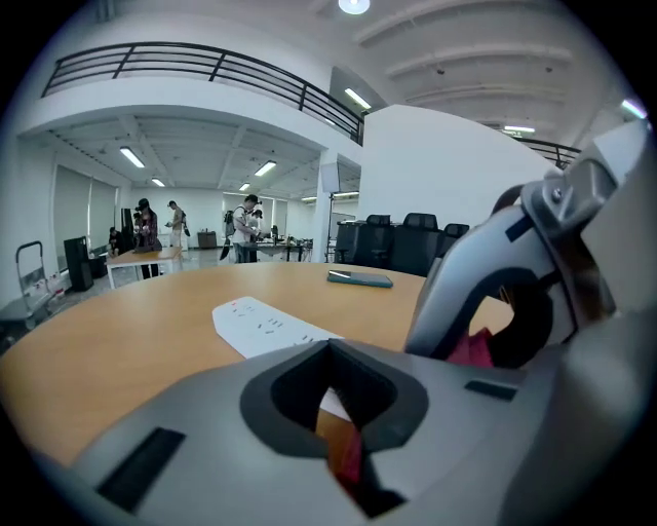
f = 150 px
So how far away from us is pixel x=401, y=171 in this picture? A rough figure will do. Tell me briefly. -> 2.7 m.
Where in the image can you see the dark phone? -> x=359, y=277
Please report the distance between the lens and pixel x=438, y=153. A rough figure will do. Tell me briefly. -> Somewhere near 2.1 m.
